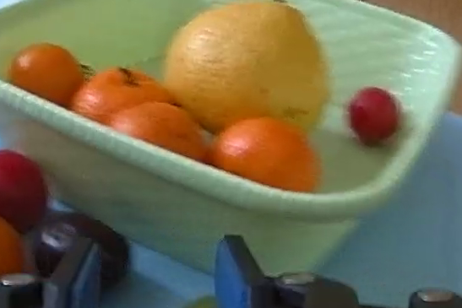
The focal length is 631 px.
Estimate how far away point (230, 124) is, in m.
0.220
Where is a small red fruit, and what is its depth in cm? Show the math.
Location: (373, 115)
Opposite edges: (358, 90), (390, 139)
Span in pixels = √((390 - 358)² + (139 - 90)²) = 59 px
Physical span ≈ 2.5 cm
Depth = focal length × physical span / span in pixels = 631 × 2.5 / 59 = 26.7 cm
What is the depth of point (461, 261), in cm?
20.3
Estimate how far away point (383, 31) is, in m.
0.279
